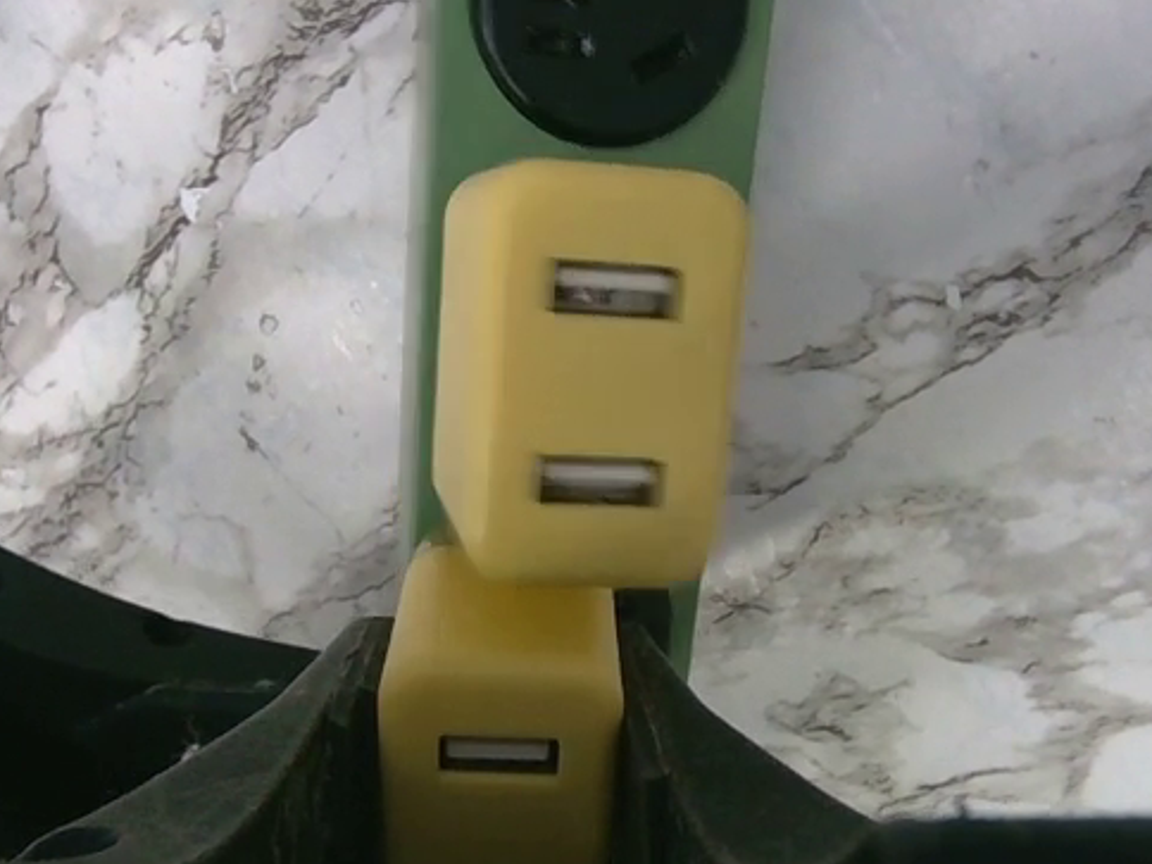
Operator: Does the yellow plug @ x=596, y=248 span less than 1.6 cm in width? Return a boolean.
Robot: False
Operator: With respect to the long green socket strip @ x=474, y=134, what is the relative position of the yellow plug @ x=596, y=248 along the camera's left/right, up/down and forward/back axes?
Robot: 1.4 cm to the right; 2.2 cm down; 2.8 cm back
